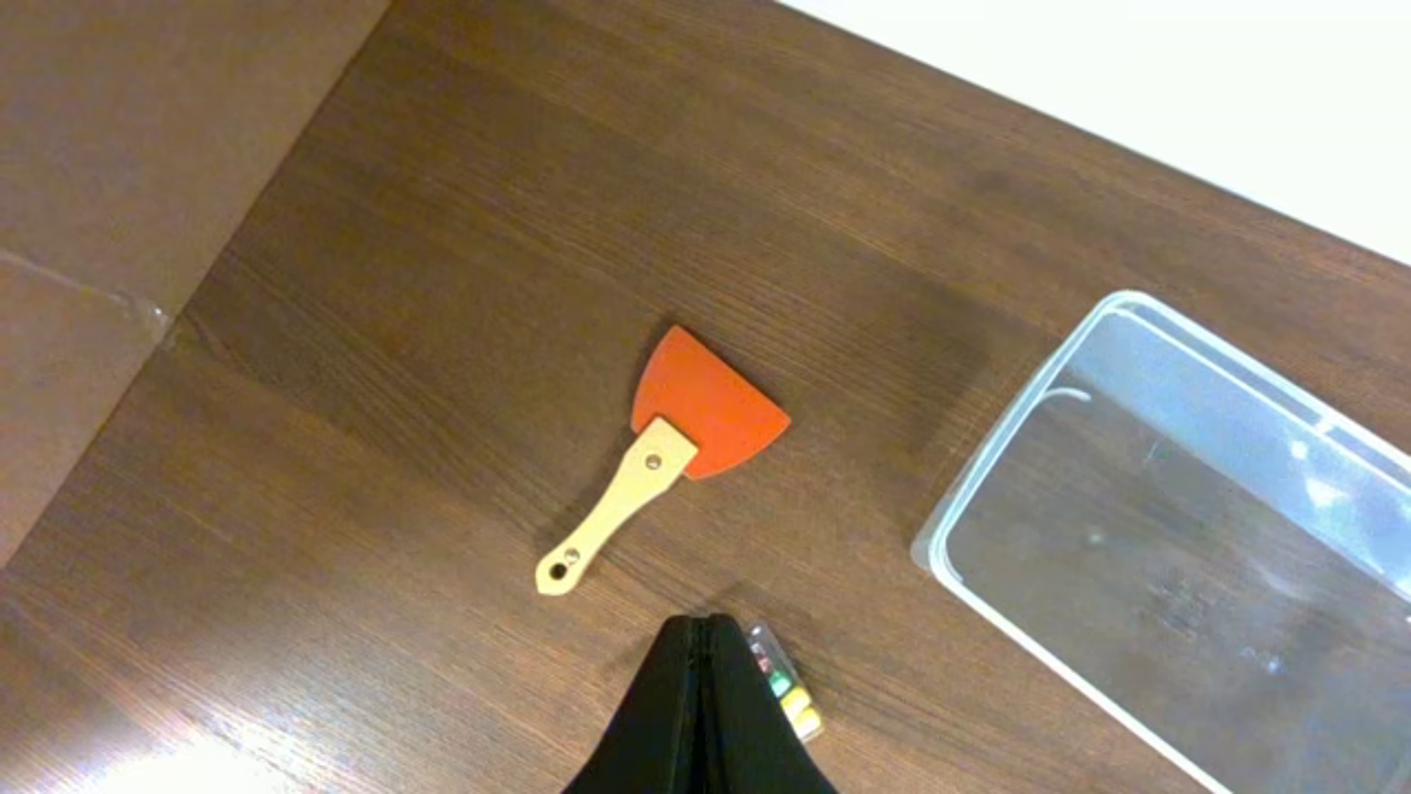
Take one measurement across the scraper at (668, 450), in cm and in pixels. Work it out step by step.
Actual size: about 18.0 cm
Edges: (551, 594), (734, 371)
Apparent size = sqrt((734 - 551)^2 + (594 - 371)^2) = 288 px
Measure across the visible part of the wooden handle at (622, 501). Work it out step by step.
Actual size: about 12.7 cm
Edges: (550, 595), (677, 432)
Apparent size = sqrt((677 - 550)^2 + (595 - 432)^2) = 207 px
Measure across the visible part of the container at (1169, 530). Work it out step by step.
Actual size: about 22.1 cm
Edges: (1118, 717), (1343, 417)
Apparent size = sqrt((1343 - 1118)^2 + (717 - 417)^2) = 375 px
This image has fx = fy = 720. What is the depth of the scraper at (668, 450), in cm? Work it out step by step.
Depth = focal length * actual size / apparent size = 720 * 18.0 / 288 = 45.0 cm
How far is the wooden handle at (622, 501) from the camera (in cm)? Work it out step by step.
Depth = focal length * actual size / apparent size = 720 * 12.7 / 207 = 44.2 cm
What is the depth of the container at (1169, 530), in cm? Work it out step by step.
Depth = focal length * actual size / apparent size = 720 * 22.1 / 375 = 42.4 cm
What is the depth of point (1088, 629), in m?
0.430
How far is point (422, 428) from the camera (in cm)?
47.9
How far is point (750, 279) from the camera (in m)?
0.489
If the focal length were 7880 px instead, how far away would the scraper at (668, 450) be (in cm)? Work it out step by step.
Depth = focal length * actual size / apparent size = 7880 * 18.0 / 288 = 492.5 cm
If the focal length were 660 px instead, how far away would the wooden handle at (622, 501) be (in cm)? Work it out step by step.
Depth = focal length * actual size / apparent size = 660 * 12.7 / 207 = 40.5 cm
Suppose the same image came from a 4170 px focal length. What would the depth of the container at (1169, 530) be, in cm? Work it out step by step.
Depth = focal length * actual size / apparent size = 4170 * 22.1 / 375 = 245.8 cm
